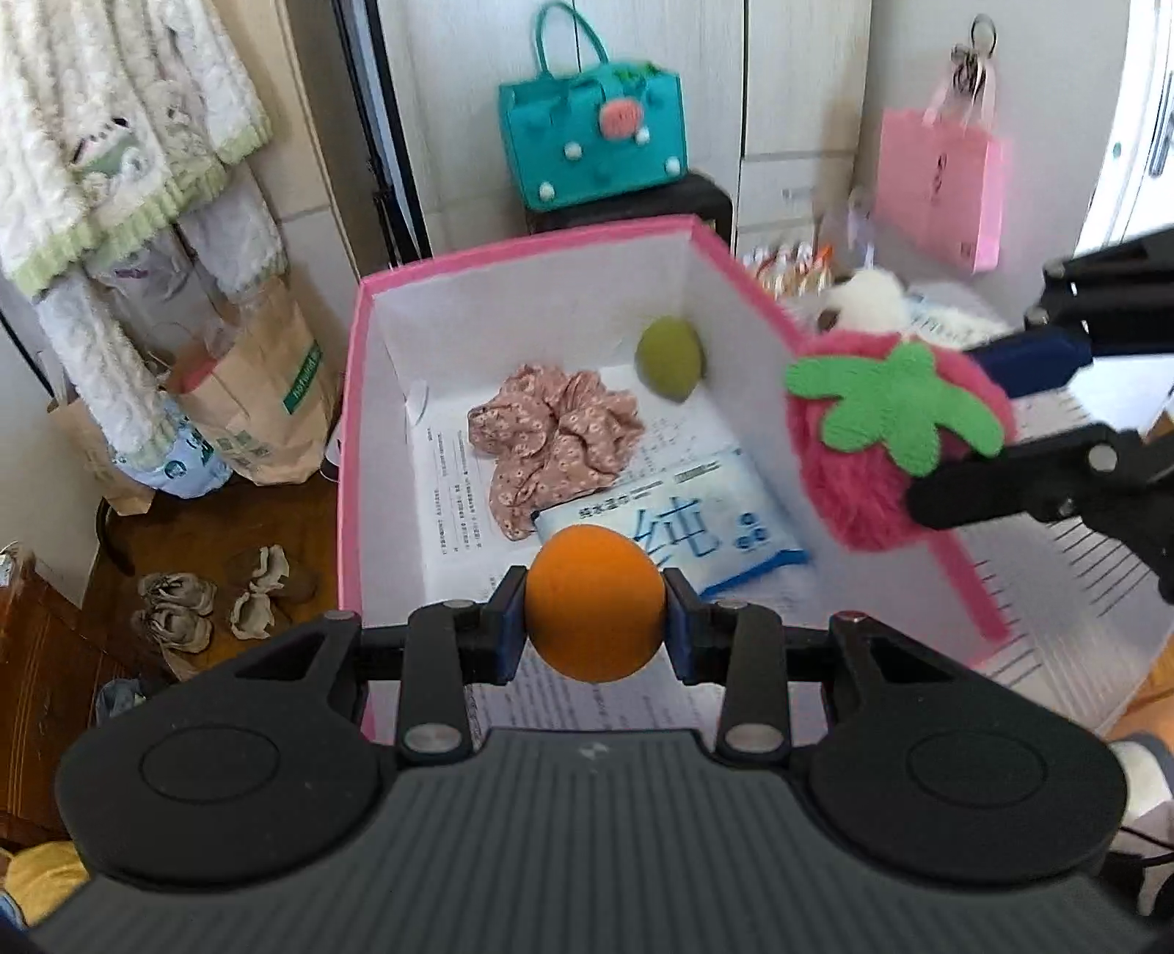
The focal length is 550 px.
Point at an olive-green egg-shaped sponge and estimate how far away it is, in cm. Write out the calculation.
Position in the image: (670, 359)
Edges: (653, 392), (688, 322)
Span in pixels = √((688 - 653)² + (392 - 322)²) = 78 px
True span ≈ 5.1 cm
Depth = focal length · true span / span in pixels = 550 · 5.1 / 78 = 36.0 cm
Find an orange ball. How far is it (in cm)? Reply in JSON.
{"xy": [593, 588], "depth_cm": 13.1}
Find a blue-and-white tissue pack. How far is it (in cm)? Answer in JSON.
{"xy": [706, 518], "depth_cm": 27.9}
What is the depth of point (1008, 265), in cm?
75.9
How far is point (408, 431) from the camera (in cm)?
33.8
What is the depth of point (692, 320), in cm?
34.8
